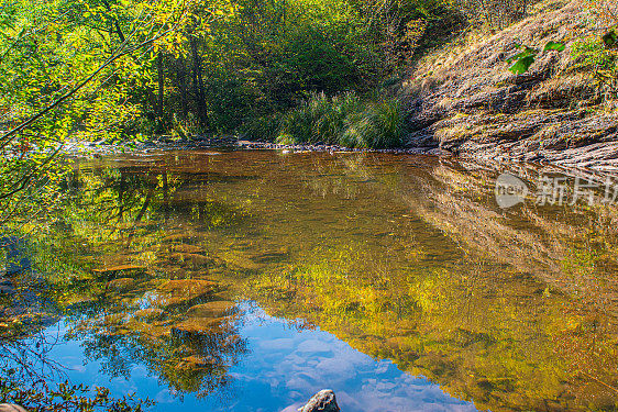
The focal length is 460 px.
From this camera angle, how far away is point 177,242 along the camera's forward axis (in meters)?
6.00

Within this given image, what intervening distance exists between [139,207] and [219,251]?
321cm

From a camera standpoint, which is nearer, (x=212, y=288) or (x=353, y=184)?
(x=212, y=288)

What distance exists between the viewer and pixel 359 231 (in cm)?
630

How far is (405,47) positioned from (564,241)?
649 inches

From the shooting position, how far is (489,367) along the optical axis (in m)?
3.20

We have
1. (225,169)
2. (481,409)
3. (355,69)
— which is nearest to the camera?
(481,409)

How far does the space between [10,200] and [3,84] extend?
3.84 ft

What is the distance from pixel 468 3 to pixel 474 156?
7777 mm

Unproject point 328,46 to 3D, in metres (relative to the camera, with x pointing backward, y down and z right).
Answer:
(-19.57, -6.94, 0.83)

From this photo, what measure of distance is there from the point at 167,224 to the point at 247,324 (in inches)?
135

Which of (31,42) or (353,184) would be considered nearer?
(31,42)

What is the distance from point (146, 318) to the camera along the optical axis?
13.0ft

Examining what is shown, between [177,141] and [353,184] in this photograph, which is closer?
[353,184]

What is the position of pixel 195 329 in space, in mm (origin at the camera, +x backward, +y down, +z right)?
(-3782, 1015, -943)

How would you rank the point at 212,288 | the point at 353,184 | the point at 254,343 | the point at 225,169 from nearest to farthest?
the point at 254,343 → the point at 212,288 → the point at 353,184 → the point at 225,169

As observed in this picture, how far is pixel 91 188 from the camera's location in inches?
410

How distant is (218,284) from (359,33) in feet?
57.2

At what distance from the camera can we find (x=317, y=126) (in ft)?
57.7

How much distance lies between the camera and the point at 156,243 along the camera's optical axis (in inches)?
234

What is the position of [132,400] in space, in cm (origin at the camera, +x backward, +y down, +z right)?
(-298, 126, -115)

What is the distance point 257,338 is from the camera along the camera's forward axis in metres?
3.74

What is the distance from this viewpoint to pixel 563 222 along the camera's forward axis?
20.6 ft
